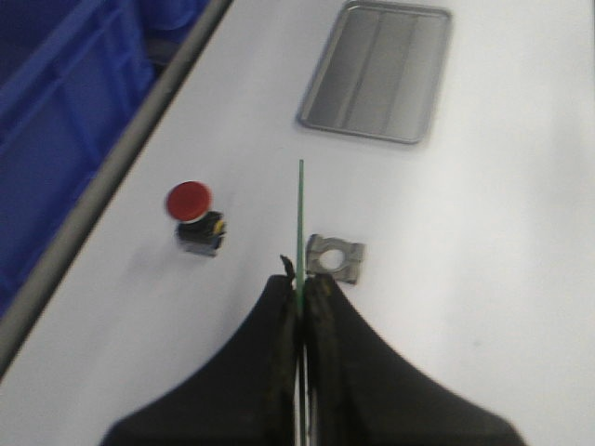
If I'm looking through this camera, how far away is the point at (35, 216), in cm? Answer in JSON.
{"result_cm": 40.1}
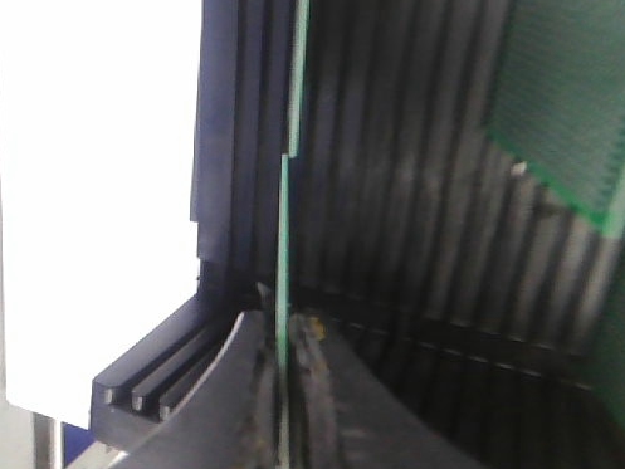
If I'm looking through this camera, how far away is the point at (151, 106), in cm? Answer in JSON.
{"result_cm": 26.0}
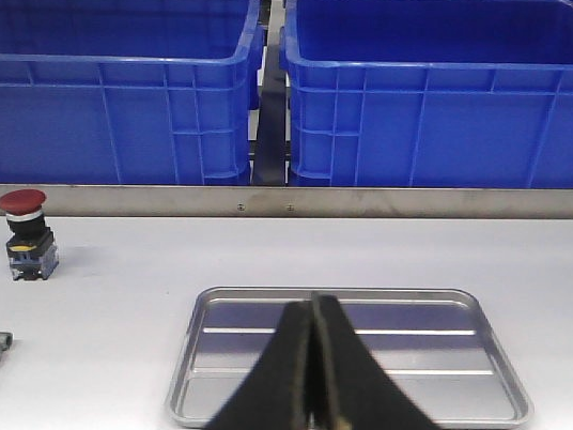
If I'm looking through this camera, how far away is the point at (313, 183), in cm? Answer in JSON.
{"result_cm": 60.8}
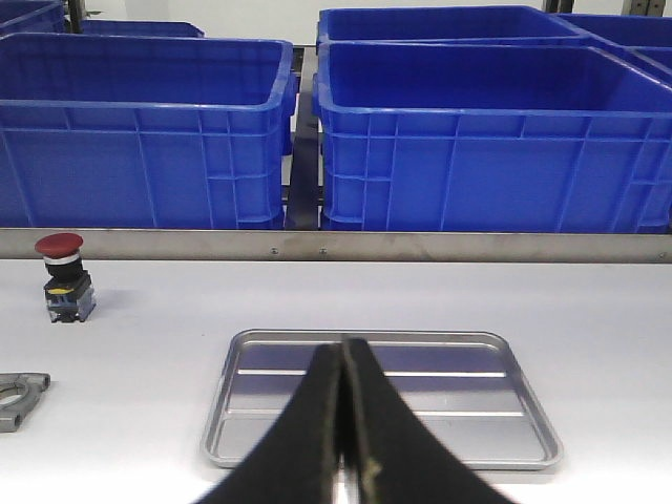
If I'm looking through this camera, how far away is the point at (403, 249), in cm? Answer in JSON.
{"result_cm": 60.9}
